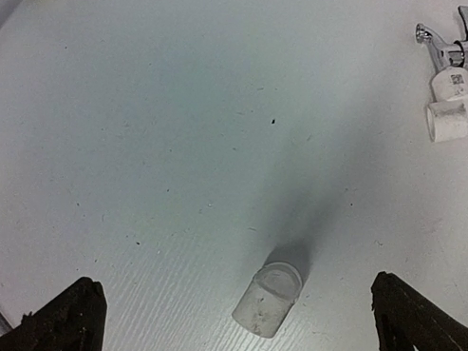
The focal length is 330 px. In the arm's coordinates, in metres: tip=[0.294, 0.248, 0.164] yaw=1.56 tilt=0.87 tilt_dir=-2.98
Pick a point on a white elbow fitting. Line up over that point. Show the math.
White elbow fitting: pixel (453, 114)
Going straight down, the gripper lands at: (277, 278)
Gap right in the picture: about 0.150 m
Gap up in the picture: about 0.111 m
Picture right, in the arm's axes = (cos(yaw), sin(yaw)) = (cos(1.56), sin(1.56)) = (0.011, 1.000)
Picture up, in the arm's axes = (-sin(yaw), cos(yaw)) = (-1.000, 0.011)
Move = gap right * picture right + gap up * picture up = 0.150 * (0.011, 1.000) + 0.111 * (-1.000, 0.011) = (-0.109, 0.151) m
Goal = tip + move = (0.294, 0.248) + (-0.109, 0.151) = (0.185, 0.399) m
Length of the move = sqrt((-0.109)^2 + 0.151^2) = 0.186 m
Lined up before moving (within 0.02 m)? 0.186 >= 0.02, so no
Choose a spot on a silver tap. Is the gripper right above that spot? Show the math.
Silver tap: pixel (467, 53)
Going straight down, the gripper lands at: (277, 278)
Gap right in the picture: about 0.192 m
Gap up in the picture: about 0.176 m
Picture right, in the arm's axes = (cos(yaw), sin(yaw)) = (cos(1.56), sin(1.56)) = (0.011, 1.000)
Picture up, in the arm's axes = (-sin(yaw), cos(yaw)) = (-1.000, 0.011)
Move = gap right * picture right + gap up * picture up = 0.192 * (0.011, 1.000) + 0.176 * (-1.000, 0.011) = (-0.174, 0.194) m
Goal = tip + move = (0.294, 0.248) + (-0.174, 0.194) = (0.120, 0.442) m
Length of the move = sqrt((-0.174)^2 + 0.194^2) = 0.261 m
Lined up (within 0.02 m)? 0.261 >= 0.02, so no
